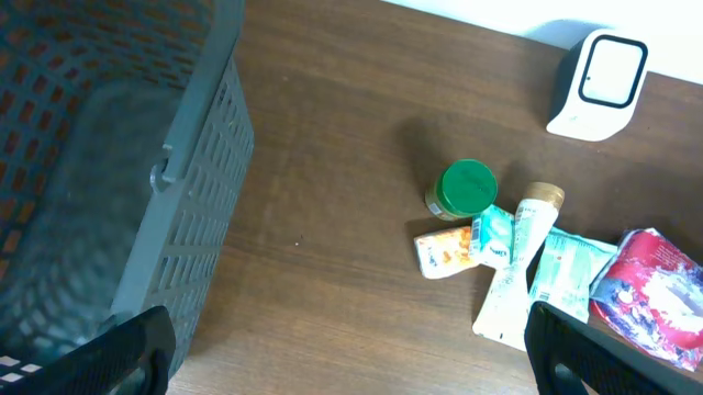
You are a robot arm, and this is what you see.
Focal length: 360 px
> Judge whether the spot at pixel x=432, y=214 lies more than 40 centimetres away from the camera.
Yes
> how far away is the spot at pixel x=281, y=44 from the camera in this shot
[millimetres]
Roughly 531 millimetres
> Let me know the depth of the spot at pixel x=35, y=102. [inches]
Roughly 15.9 inches
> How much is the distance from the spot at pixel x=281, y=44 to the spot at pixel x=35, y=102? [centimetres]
Roughly 31.0 centimetres
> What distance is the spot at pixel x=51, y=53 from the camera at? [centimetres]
Roughly 39.4 centimetres
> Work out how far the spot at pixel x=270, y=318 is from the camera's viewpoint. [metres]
Roughly 0.464 metres
